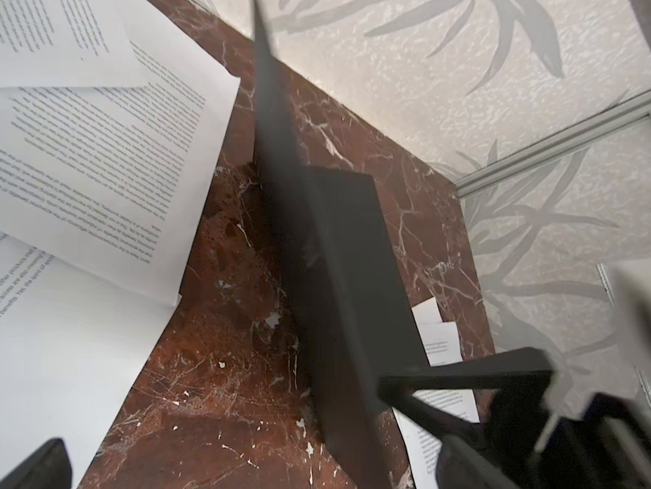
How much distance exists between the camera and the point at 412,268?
2.145 ft

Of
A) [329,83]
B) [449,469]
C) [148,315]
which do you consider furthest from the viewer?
[329,83]

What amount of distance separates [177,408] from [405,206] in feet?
1.724

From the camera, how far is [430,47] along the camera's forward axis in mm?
626

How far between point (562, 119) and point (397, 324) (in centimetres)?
54.2

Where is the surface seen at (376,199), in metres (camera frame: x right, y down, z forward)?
(0.076, -0.069, 0.636)

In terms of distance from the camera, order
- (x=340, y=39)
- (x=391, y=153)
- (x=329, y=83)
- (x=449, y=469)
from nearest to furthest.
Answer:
(x=449, y=469), (x=340, y=39), (x=329, y=83), (x=391, y=153)

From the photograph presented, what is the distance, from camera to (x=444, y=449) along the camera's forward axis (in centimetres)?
9.8

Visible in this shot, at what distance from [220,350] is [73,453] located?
0.137m

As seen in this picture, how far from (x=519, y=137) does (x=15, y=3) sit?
0.865 m

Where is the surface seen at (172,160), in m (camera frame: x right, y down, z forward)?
(-0.154, -0.079, 0.351)

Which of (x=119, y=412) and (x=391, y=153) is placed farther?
(x=391, y=153)

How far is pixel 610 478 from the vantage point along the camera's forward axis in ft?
0.584

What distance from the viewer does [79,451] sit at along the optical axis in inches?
8.75

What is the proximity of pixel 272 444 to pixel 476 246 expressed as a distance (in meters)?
0.707

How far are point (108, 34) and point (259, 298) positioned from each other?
0.958ft

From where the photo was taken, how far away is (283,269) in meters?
0.407

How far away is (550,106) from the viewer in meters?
0.780

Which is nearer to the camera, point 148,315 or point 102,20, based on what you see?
point 148,315

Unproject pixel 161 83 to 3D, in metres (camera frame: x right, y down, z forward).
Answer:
(-0.175, -0.159, 0.370)

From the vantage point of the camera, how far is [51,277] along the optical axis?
9.39 inches

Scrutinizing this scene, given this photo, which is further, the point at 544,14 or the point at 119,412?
the point at 544,14

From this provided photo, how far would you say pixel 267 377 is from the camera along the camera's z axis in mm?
361
